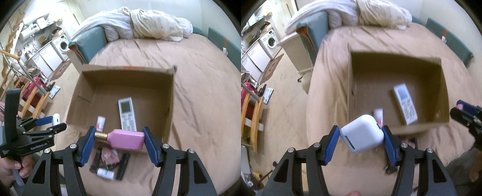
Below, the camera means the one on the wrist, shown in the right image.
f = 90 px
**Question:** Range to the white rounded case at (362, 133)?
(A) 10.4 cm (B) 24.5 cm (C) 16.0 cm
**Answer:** (A) 10.4 cm

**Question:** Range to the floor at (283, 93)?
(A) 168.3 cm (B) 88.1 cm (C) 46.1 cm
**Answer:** (B) 88.1 cm

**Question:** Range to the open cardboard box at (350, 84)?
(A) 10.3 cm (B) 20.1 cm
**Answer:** (B) 20.1 cm

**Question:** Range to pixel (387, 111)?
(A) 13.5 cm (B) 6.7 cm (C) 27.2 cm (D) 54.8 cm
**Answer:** (C) 27.2 cm

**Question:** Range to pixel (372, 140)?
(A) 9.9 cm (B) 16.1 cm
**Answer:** (A) 9.9 cm

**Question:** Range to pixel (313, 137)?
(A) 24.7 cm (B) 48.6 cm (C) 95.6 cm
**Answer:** (A) 24.7 cm

